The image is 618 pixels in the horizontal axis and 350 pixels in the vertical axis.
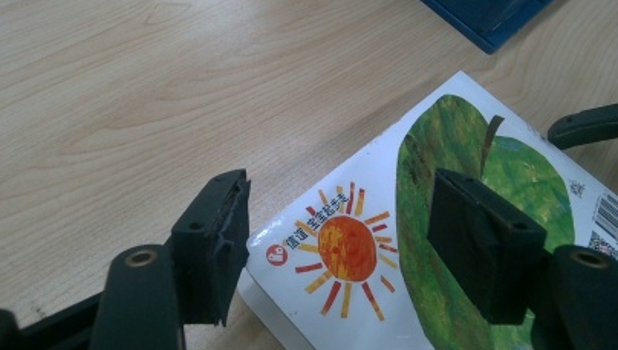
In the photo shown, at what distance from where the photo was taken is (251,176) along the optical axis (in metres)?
0.167

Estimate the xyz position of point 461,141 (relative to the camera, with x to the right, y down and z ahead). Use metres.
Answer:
(0.078, -0.017, 0.170)

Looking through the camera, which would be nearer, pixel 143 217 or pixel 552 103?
pixel 143 217

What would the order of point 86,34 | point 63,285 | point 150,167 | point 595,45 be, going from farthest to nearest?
point 595,45 > point 86,34 > point 150,167 > point 63,285

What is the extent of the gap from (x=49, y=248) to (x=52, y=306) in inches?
0.95

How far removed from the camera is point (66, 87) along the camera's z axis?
16.9 centimetres

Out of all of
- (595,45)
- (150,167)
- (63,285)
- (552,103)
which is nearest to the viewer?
(63,285)

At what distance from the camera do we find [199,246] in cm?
6.4

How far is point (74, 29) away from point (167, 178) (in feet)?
0.358

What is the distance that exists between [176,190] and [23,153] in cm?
7.2

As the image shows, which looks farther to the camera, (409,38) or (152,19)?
(409,38)

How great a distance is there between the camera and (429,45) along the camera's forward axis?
0.229 meters

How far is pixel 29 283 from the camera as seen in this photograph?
132 mm

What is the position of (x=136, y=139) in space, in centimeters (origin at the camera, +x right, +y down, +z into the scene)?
(-8.6, -1.8, 16.4)

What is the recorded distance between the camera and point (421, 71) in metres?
0.218

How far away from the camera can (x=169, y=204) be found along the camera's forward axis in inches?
6.07

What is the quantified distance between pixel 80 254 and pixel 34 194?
0.036 metres

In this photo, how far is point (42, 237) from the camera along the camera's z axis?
0.457ft

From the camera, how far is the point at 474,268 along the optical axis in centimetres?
7.4

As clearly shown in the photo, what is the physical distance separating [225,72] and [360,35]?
94mm

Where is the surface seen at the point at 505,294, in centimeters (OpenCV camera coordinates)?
(3.9, 2.4, 6.6)

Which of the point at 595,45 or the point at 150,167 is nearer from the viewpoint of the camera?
the point at 150,167
